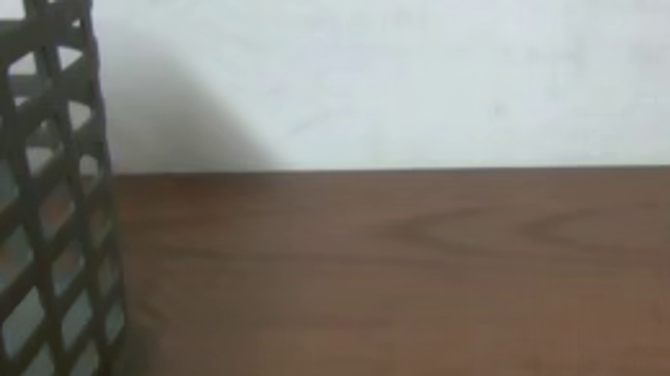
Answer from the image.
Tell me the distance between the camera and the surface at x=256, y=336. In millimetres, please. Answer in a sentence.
It's about 447 mm away.
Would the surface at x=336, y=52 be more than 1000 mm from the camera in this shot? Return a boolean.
false
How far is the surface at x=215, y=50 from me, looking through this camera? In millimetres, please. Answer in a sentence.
That's 612 mm.
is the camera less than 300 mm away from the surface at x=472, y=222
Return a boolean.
false
